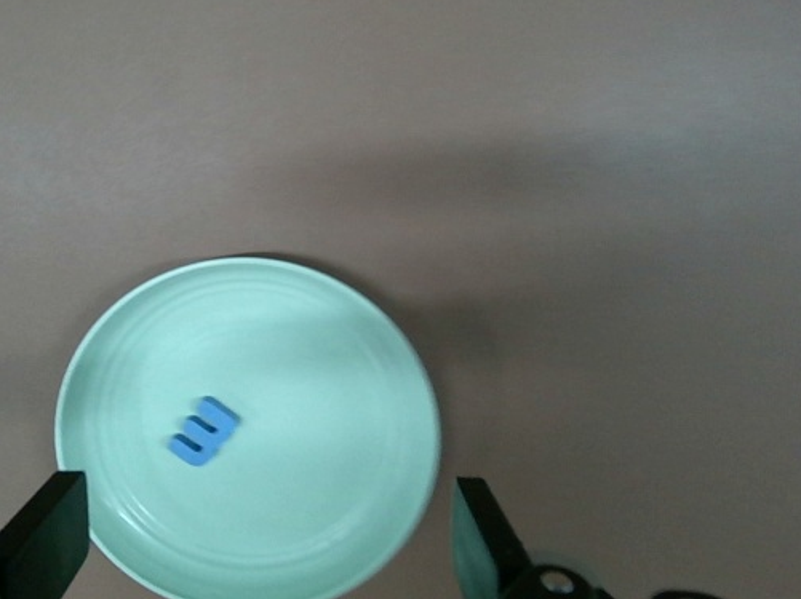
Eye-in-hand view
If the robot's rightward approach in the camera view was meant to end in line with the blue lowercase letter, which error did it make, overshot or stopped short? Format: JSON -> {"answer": "overshot"}
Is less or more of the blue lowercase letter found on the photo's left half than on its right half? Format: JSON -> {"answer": "more"}
